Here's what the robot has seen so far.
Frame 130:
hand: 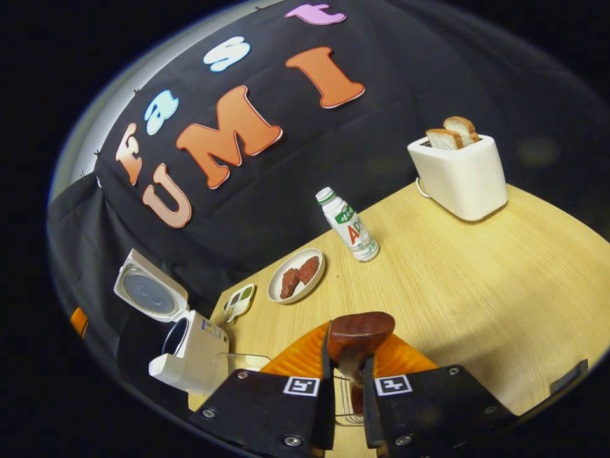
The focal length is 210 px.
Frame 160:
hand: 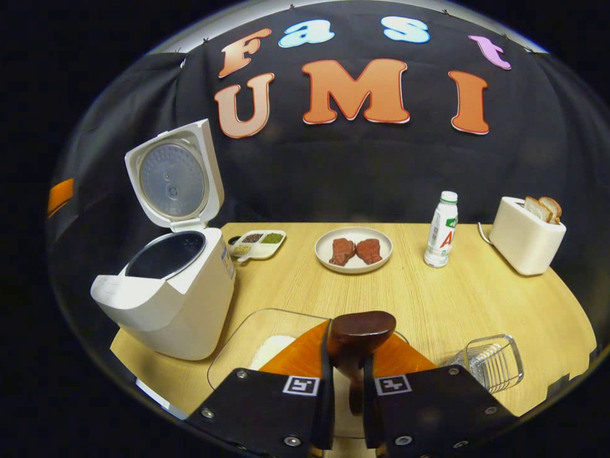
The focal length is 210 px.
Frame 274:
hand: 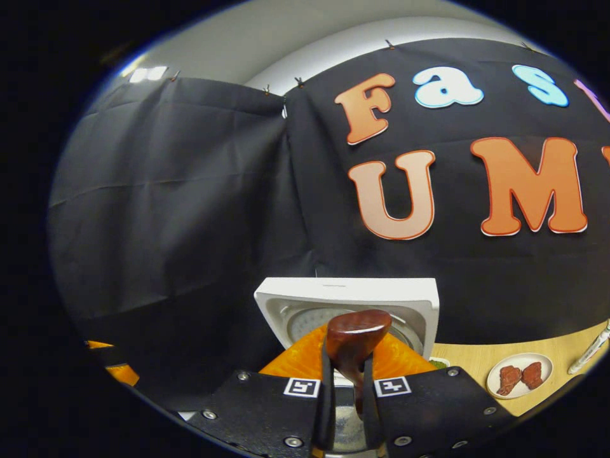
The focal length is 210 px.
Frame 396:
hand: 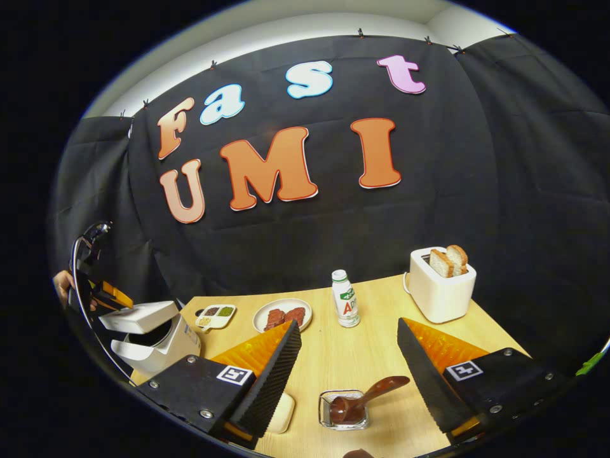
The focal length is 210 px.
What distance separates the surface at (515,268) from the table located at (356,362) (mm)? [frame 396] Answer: 790 mm
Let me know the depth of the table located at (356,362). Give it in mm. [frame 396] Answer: 372 mm
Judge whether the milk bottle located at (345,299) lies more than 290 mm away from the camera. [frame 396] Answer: yes
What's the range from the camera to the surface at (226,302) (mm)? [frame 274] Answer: 709 mm
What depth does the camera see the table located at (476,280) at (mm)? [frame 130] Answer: 211 mm
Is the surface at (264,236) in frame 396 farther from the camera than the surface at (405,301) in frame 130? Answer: yes
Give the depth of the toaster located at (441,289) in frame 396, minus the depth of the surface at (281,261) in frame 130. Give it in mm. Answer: -405 mm
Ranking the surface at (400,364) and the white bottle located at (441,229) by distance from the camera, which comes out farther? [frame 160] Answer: the white bottle located at (441,229)
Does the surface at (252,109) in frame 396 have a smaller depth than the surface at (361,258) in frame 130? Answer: no
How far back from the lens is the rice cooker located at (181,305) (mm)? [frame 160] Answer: 229 mm
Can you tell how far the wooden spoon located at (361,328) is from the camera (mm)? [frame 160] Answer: 79 mm
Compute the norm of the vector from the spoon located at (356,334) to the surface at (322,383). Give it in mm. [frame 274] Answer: 32 mm
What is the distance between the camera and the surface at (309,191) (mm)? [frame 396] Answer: 761 mm
